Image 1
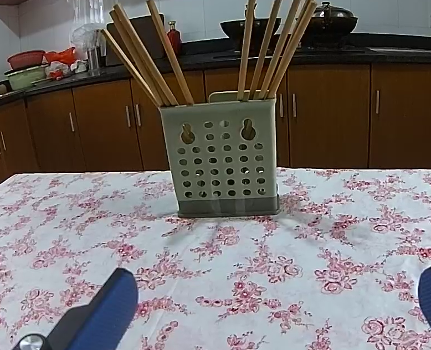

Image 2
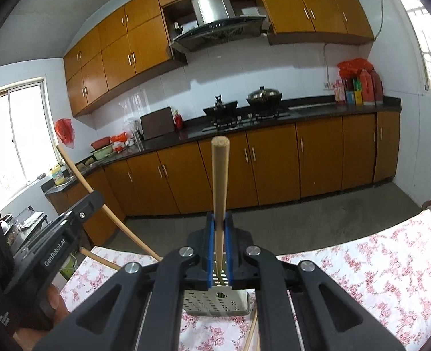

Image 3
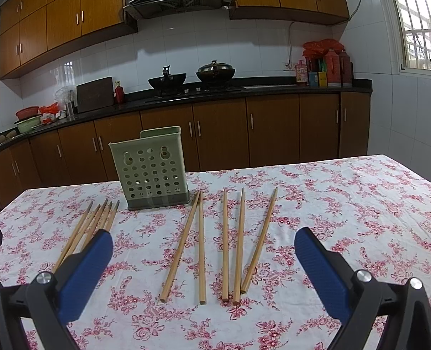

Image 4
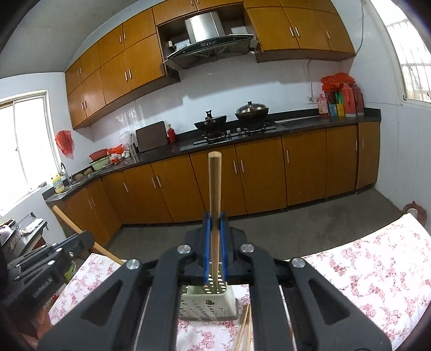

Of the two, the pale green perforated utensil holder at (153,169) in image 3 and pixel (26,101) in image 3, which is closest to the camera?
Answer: The pale green perforated utensil holder at (153,169) in image 3.
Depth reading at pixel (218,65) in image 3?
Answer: 5.0 ft.
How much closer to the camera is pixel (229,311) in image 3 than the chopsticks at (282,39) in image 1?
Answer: 0.3 ft.
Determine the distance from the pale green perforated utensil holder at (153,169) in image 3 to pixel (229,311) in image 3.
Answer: 0.9 ft.
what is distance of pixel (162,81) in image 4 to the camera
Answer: 4.7 ft.
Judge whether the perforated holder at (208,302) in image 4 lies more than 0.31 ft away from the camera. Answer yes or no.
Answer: Yes.
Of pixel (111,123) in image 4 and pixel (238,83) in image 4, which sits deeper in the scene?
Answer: Pixel (111,123) in image 4.
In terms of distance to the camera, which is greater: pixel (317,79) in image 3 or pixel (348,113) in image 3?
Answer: Pixel (317,79) in image 3.
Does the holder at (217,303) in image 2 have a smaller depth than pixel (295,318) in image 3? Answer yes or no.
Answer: No.
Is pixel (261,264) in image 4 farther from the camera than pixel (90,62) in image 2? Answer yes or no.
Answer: No.
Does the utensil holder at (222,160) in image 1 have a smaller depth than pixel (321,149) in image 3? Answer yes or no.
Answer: Yes.
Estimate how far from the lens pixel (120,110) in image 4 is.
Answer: 5.9 ft.
